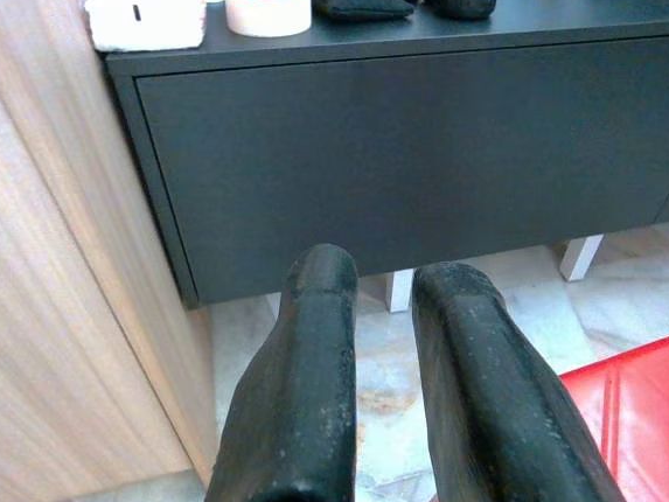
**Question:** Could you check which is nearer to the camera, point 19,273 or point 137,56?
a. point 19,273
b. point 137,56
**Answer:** a.

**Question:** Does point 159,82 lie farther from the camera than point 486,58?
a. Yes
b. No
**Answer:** b.

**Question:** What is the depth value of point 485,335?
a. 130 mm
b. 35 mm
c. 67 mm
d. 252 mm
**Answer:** c.

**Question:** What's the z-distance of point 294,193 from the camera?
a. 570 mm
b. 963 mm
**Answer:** a.

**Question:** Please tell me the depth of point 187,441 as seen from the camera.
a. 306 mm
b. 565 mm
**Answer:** b.

